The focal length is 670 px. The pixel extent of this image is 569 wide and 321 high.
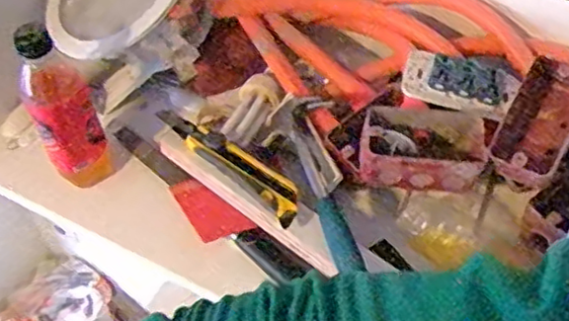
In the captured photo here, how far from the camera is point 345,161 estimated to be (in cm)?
61.2

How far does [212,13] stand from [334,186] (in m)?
0.22

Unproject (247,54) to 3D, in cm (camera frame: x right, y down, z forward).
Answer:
(-4.0, -11.4, 71.9)

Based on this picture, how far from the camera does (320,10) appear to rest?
0.71 meters

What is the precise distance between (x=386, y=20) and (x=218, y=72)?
0.626ft

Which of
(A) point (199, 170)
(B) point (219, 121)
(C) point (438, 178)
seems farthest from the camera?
(B) point (219, 121)

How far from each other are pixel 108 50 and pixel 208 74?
0.12 metres

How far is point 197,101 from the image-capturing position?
73.3 centimetres

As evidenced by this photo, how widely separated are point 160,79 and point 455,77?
313mm

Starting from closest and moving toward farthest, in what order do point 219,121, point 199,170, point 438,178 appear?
point 438,178, point 199,170, point 219,121

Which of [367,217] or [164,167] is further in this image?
[164,167]

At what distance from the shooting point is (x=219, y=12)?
683mm

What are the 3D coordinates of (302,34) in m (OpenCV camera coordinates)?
(0.020, -0.137, 0.725)

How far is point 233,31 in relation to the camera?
69.9 cm

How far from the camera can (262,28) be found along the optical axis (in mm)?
710

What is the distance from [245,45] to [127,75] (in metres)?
0.14

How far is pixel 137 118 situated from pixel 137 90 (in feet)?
0.10

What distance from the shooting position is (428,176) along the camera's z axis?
0.58 meters

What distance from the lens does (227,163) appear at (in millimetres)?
627

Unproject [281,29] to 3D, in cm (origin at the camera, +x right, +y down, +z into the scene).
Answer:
(-0.4, -14.1, 71.5)

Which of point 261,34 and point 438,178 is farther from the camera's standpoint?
point 261,34

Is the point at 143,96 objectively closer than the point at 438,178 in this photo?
No

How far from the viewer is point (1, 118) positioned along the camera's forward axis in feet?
2.40
